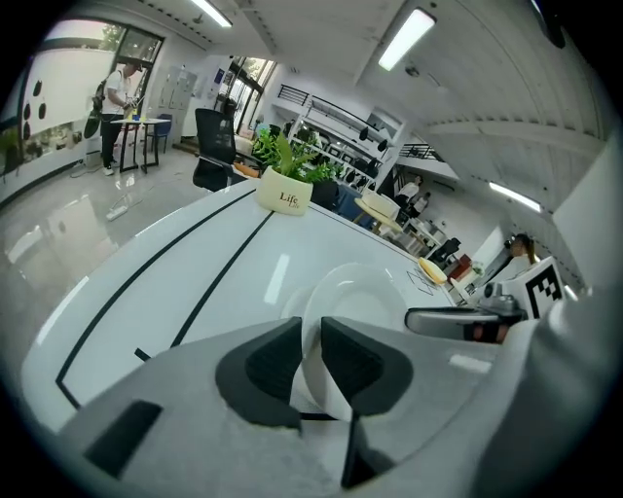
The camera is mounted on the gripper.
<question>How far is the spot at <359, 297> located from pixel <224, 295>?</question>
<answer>Roughly 0.14m.</answer>
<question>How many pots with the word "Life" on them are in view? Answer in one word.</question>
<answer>One</answer>
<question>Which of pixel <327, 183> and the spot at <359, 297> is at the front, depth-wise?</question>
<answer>Looks like the spot at <359, 297>.</answer>
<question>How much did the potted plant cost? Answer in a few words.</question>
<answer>The photo can't show that.</answer>
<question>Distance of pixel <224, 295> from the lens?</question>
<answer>Roughly 0.13m from the viewpoint.</answer>
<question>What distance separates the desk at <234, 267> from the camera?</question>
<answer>It's 0.16m away.</answer>
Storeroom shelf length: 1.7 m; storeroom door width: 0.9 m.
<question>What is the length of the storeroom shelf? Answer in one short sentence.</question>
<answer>The storeroom shelf is 1.7 m long.</answer>
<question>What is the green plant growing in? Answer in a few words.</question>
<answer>A cream-coloured pot.</answer>
